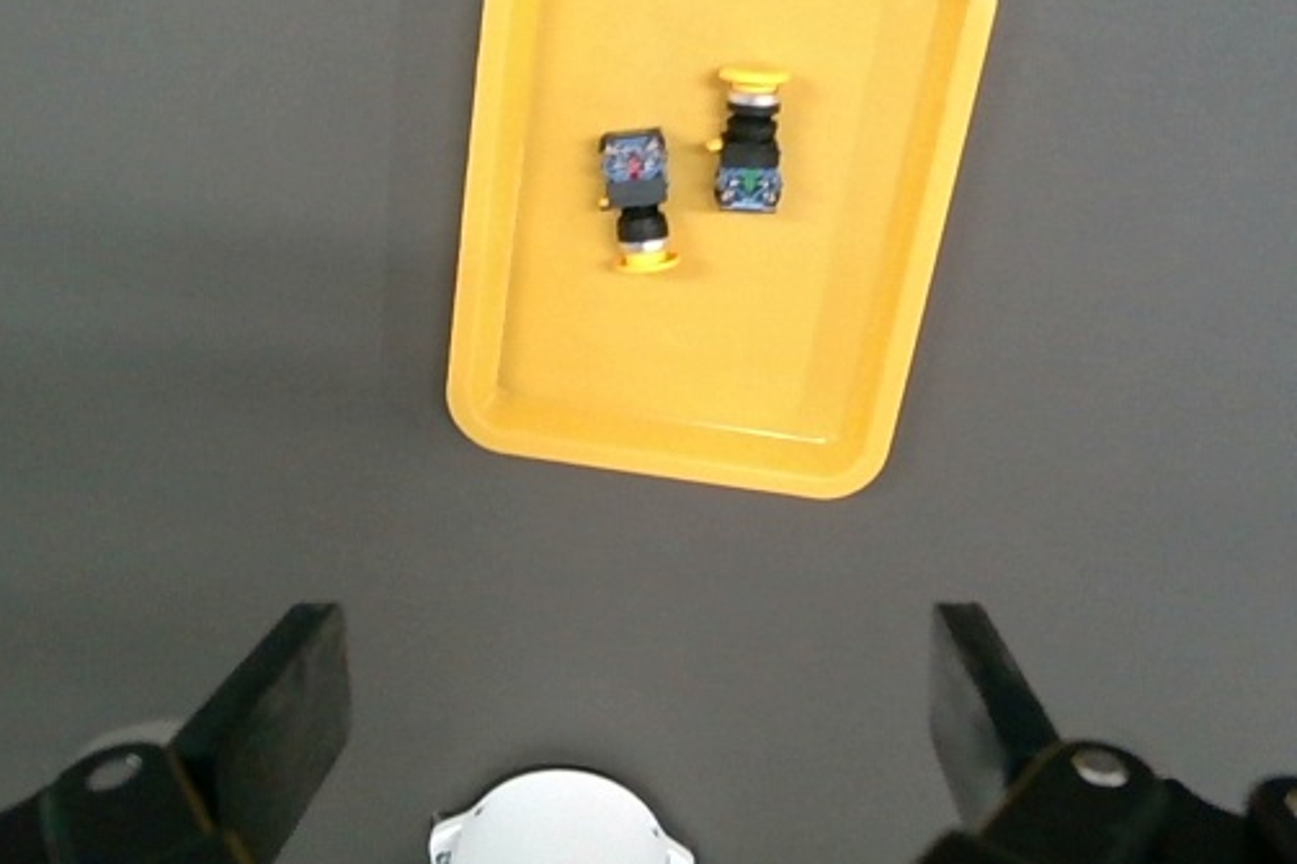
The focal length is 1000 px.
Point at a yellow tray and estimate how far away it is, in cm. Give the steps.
Location: (743, 367)
Edge pixels: (470, 146), (943, 224)
Size in pixels = sqrt((943 - 470)**2 + (224 - 146)**2) = 479 px
True size ~ 26.5 cm
Depth = focal length * true size / size in pixels = 1000 * 26.5 / 479 = 55.3 cm
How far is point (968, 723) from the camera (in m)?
0.128
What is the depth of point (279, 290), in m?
0.599
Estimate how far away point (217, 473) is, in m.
0.636
